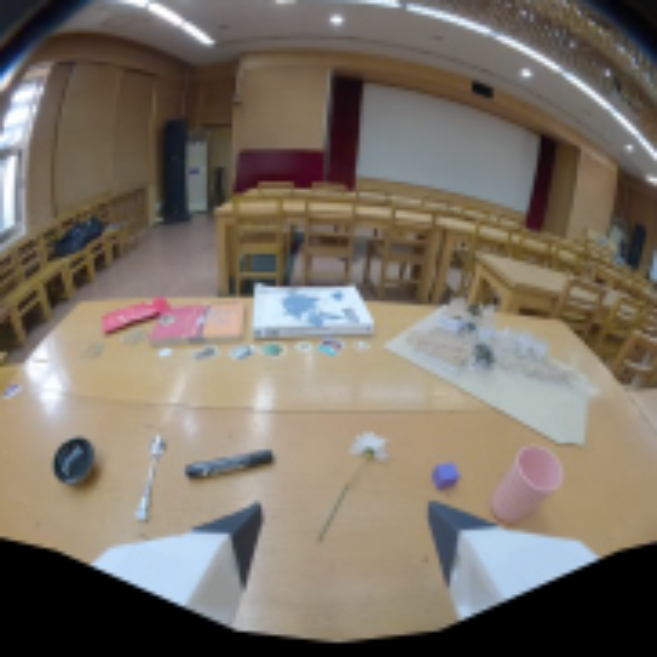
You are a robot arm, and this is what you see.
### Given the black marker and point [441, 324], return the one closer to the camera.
the black marker

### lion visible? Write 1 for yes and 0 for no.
0

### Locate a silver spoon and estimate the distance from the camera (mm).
[150, 473], 383 millimeters

